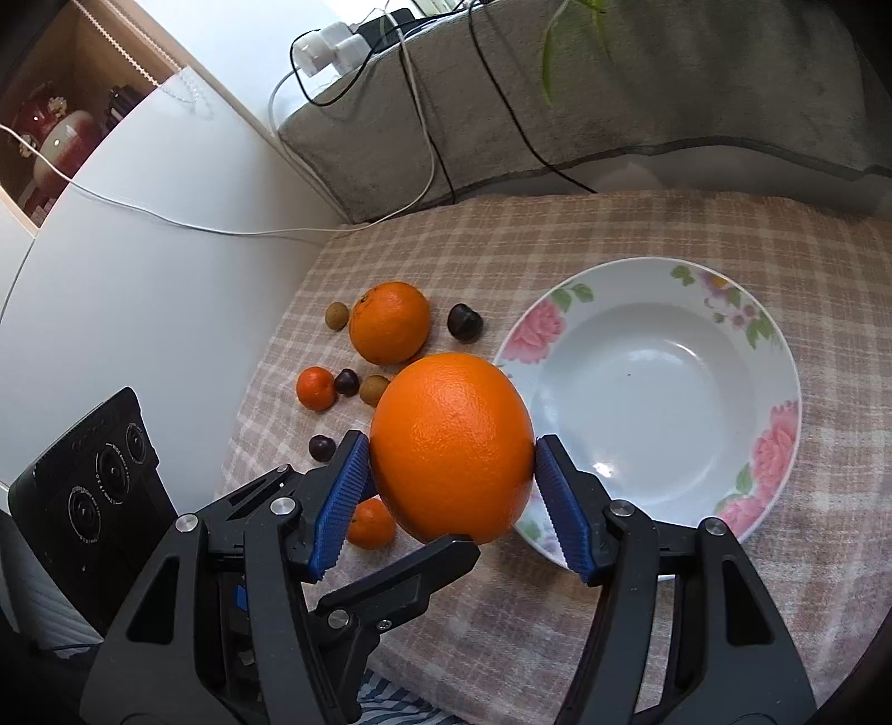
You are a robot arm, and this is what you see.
the orange @ (391, 318) - width:
0.06 meters
straight-line distance the orange @ (391, 318) to the plate @ (664, 378):
0.20 meters
lens-to-orange @ (391, 318) distance:
0.26 meters
